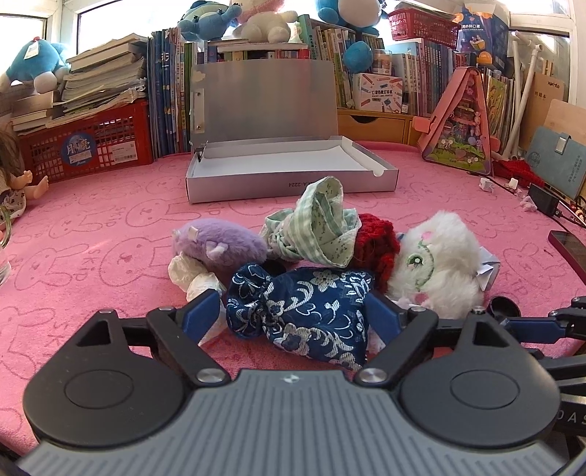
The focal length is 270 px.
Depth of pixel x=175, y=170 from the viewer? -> approx. 47.0 centimetres
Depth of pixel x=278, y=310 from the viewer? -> approx. 15.0 centimetres
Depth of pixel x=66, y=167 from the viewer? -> approx. 46.9 centimetres
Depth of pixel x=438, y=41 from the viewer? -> approx. 56.3 centimetres
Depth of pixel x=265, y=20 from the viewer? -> approx. 51.6 centimetres
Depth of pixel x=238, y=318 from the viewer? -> approx. 15.1 centimetres
